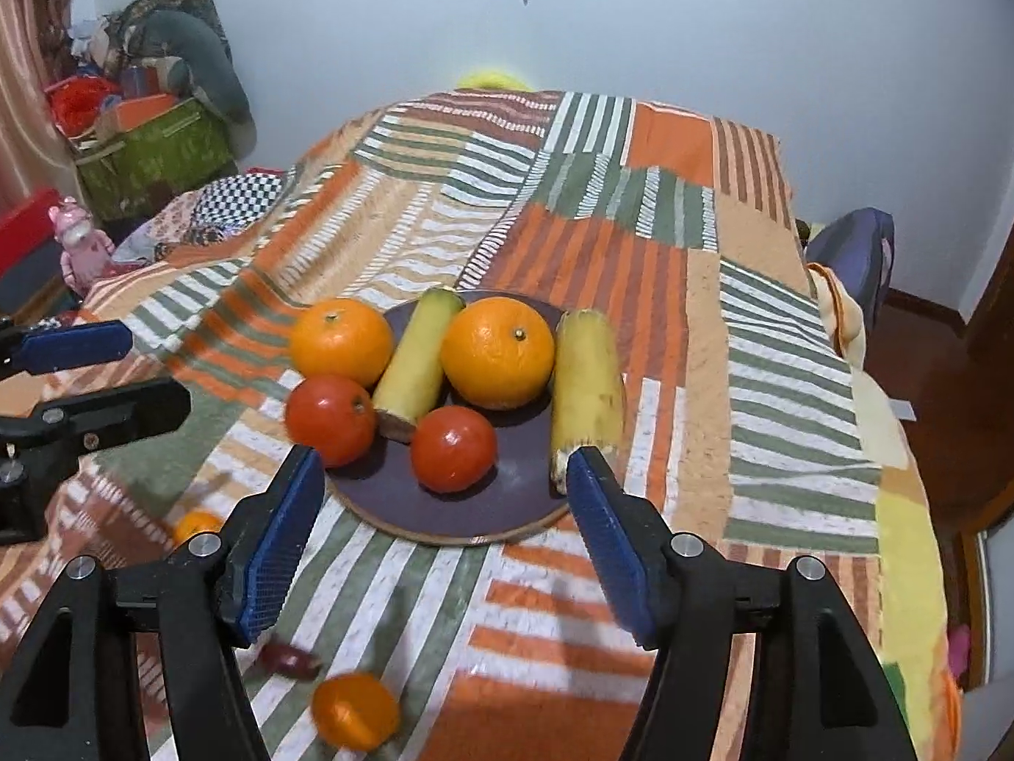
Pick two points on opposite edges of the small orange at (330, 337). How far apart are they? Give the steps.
Actual span ≈ 6.3 cm
Opposite edges: (292, 331), (393, 349)
Apparent span = √((393 - 292)² + (349 - 331)²) = 103 px
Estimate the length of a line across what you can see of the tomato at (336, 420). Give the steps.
Actual span ≈ 5.0 cm
Opposite edges: (294, 389), (370, 446)
Apparent span = √((370 - 294)² + (446 - 389)²) = 95 px
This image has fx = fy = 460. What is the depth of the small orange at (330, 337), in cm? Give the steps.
Distance = focal length · actual span / apparent span = 460 · 6.3 / 103 = 28.1 cm
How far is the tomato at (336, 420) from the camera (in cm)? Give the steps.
Distance = focal length · actual span / apparent span = 460 · 5.0 / 95 = 24.2 cm
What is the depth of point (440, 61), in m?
1.129
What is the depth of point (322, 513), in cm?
23.2
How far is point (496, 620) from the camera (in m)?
0.180
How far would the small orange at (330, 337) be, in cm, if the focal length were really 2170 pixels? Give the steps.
Distance = focal length · actual span / apparent span = 2170 · 6.3 / 103 = 132.7 cm
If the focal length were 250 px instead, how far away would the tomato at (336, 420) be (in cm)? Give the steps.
Distance = focal length · actual span / apparent span = 250 · 5.0 / 95 = 13.2 cm
